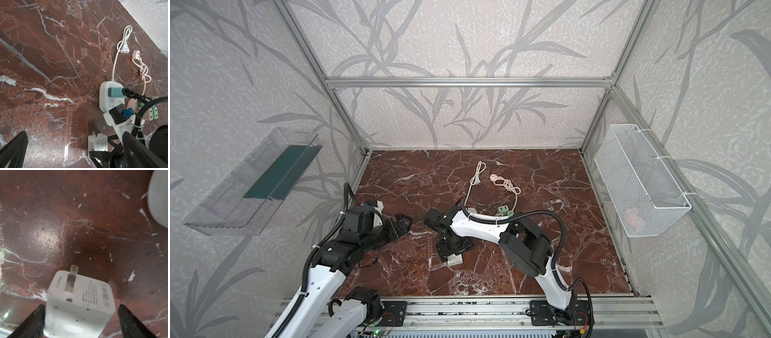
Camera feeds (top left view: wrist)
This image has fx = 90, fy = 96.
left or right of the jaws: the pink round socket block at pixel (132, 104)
right
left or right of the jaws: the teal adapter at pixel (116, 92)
right
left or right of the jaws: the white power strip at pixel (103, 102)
right
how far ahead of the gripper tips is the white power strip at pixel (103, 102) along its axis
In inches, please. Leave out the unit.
6.9
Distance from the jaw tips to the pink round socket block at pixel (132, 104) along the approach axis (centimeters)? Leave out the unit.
23.5
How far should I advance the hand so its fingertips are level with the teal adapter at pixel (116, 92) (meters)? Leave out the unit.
0.167
